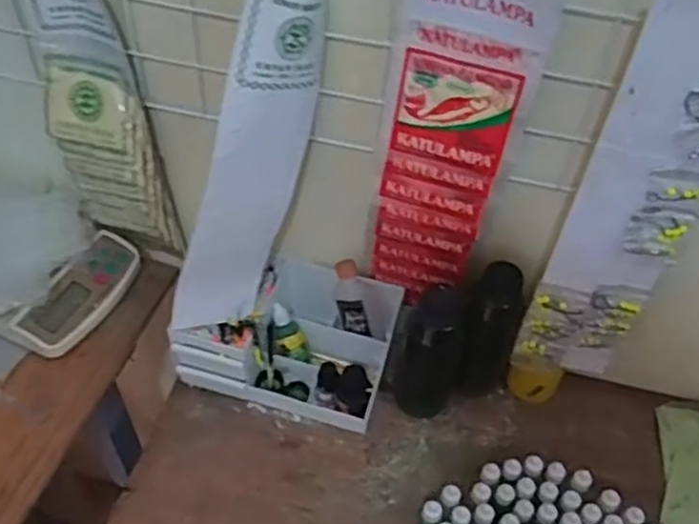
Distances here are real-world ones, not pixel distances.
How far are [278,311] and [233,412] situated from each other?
0.416 feet

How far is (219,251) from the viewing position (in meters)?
0.719

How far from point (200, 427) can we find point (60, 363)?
6.40 inches

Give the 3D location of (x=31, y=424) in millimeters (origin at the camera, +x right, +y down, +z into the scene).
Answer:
(-315, 161, 729)

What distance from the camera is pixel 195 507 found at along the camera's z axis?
2.461 ft

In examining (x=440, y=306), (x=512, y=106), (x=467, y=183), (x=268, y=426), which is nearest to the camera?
(x=512, y=106)

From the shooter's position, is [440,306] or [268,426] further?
[268,426]

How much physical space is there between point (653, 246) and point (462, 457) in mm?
326

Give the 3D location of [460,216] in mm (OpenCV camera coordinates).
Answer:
(107, -43, 710)

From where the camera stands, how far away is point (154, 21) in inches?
26.34

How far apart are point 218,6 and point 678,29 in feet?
1.227

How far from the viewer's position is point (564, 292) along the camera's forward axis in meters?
0.714

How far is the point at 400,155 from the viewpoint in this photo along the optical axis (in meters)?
0.676

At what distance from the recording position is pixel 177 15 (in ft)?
2.166

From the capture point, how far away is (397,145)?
2.191 ft

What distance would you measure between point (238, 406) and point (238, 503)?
4.64 inches

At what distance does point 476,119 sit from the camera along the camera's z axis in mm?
631

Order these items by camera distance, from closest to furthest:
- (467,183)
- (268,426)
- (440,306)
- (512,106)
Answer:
(512,106) < (467,183) < (440,306) < (268,426)

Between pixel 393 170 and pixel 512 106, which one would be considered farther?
pixel 393 170

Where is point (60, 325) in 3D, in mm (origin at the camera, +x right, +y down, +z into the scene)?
(-304, 67, 775)

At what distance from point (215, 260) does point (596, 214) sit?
360mm

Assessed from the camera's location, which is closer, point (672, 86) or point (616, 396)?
point (672, 86)

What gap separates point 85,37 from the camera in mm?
688
